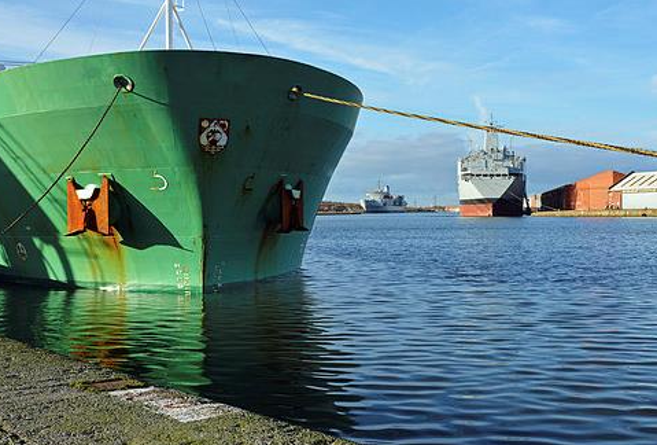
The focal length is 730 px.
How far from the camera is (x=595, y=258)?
24.7 meters

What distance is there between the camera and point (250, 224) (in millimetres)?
13863

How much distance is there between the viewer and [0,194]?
15493 mm

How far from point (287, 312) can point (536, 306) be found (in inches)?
177

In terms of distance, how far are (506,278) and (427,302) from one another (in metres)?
5.45

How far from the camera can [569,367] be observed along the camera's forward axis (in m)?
7.86

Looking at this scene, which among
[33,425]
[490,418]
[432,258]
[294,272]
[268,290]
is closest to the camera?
[33,425]

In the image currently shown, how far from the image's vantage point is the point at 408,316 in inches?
467

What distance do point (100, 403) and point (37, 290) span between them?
10.8 metres

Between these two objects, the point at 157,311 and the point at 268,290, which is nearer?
the point at 157,311

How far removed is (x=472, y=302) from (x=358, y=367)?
19.8 feet

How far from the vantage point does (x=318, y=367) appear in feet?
26.4

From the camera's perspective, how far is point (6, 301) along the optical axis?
1413 centimetres

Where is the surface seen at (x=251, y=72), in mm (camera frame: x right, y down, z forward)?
(-1319, -2583, 12466)

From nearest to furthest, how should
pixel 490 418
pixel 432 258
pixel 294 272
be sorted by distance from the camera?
pixel 490 418, pixel 294 272, pixel 432 258

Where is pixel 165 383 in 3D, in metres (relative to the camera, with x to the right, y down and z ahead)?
(-1.61, 1.59, 7.30)

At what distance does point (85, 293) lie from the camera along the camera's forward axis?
14.1 metres

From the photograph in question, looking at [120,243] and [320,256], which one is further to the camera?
[320,256]

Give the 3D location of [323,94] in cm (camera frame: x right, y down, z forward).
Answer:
(-11, -249, 1402)

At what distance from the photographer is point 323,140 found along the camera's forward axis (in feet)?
49.2

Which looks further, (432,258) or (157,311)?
(432,258)

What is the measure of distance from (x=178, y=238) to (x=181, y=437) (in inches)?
346

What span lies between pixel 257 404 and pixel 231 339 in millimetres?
3112
